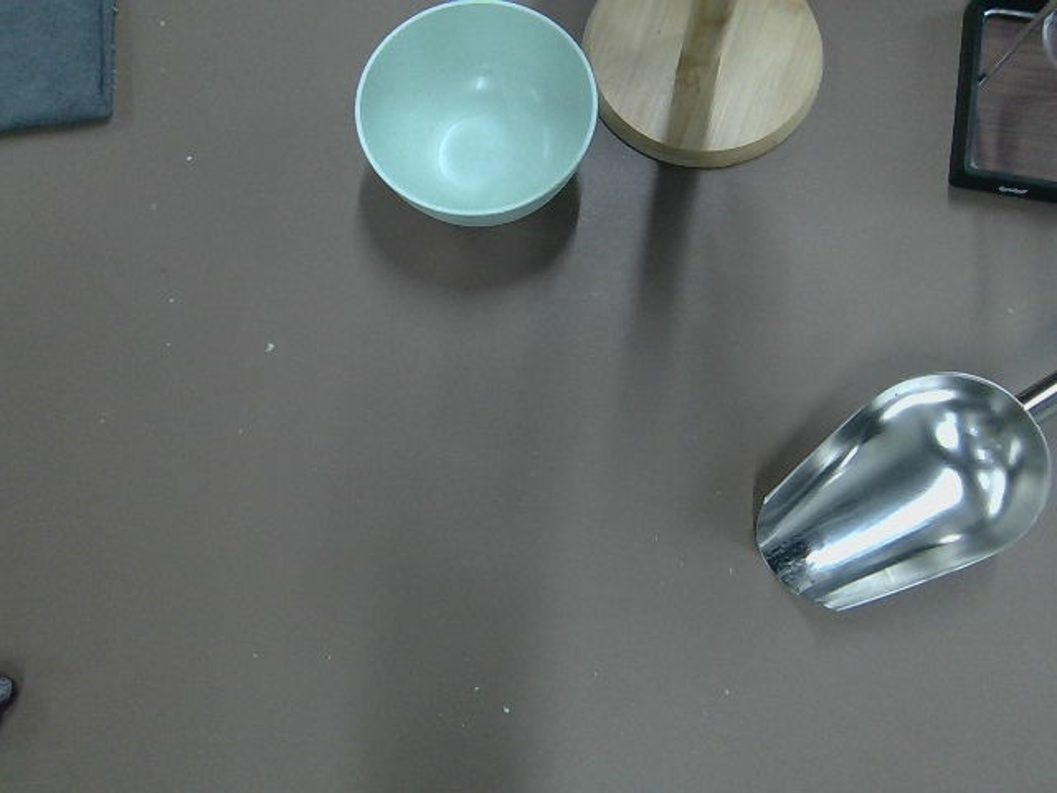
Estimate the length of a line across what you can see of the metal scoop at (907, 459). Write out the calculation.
Actual size ~ 9.6 cm
Endpoints: (882, 393), (949, 571)
Size in pixels = sqrt((949 - 882)**2 + (571 - 393)**2) = 190 px
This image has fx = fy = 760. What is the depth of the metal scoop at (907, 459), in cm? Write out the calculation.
Distance from the camera = focal length * actual size / size in pixels = 760 * 9.6 / 190 = 38.4 cm
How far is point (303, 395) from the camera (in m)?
0.450
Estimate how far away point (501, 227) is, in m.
0.468
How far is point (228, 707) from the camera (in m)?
0.414
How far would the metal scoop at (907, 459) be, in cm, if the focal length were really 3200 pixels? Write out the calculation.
Distance from the camera = focal length * actual size / size in pixels = 3200 * 9.6 / 190 = 161.7 cm
